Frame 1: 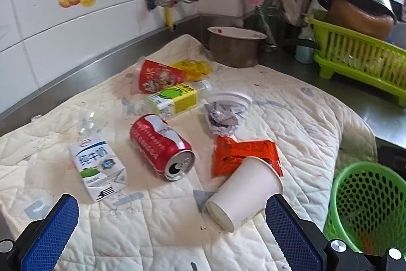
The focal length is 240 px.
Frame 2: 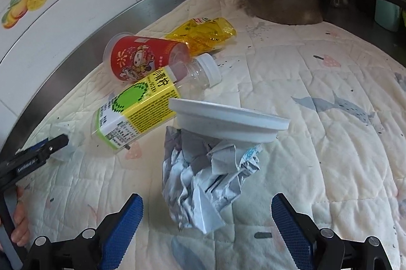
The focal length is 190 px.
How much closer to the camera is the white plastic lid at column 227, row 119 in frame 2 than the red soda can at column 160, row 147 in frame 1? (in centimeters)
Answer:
23.5 centimeters.
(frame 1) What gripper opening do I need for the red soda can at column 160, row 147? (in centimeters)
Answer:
6.1 centimeters.
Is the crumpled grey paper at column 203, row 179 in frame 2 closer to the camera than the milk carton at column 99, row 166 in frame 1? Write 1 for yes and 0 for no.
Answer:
1
